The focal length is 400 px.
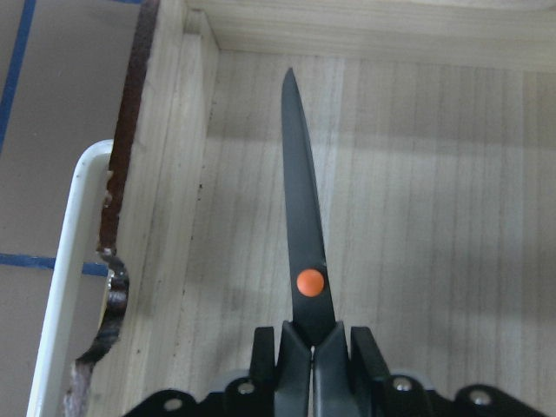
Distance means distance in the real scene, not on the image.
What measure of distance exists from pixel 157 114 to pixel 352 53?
0.129m

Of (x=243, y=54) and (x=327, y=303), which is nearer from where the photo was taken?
(x=327, y=303)

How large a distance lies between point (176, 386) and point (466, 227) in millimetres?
189

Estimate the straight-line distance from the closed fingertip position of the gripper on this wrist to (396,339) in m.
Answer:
0.088

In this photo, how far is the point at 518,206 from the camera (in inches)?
9.48

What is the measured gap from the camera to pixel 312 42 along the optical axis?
236mm

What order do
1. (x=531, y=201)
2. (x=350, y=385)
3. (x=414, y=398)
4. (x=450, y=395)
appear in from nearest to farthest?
(x=414, y=398) < (x=350, y=385) < (x=450, y=395) < (x=531, y=201)

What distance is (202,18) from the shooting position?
0.211 m

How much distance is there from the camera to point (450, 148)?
246 millimetres

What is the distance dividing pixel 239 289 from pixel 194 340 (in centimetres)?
3.8

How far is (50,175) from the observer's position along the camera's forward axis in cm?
31.4

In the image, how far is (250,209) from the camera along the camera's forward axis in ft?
0.791

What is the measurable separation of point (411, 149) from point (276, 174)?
84 mm

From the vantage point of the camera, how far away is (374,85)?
0.251 m

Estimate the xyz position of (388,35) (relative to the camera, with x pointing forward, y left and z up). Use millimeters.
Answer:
(221, -59, 95)

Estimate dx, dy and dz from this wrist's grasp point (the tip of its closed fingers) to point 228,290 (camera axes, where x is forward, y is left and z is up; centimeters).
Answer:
(7.2, 4.2, 1.1)

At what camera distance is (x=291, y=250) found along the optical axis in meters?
0.166

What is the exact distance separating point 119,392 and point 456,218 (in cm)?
20.1

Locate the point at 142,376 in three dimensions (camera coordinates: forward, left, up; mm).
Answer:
(188, 66, -79)

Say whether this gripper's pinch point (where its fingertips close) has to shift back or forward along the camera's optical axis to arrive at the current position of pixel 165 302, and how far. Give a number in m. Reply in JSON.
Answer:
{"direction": "forward", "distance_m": 0.046}

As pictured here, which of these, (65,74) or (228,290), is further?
(65,74)

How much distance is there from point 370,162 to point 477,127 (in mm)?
70

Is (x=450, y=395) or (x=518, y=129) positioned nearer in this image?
(x=450, y=395)

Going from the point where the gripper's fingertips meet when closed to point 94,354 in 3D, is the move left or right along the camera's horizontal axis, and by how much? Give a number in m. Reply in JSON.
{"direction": "left", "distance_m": 0.084}

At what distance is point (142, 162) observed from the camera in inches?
6.77

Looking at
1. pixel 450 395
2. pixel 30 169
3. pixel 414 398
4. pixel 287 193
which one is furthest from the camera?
pixel 30 169

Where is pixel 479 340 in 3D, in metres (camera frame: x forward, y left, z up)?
(0.229, -0.112, -0.076)
